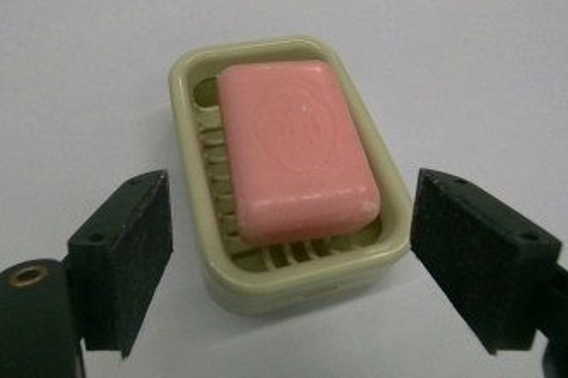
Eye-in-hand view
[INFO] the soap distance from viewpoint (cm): 13.9
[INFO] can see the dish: yes
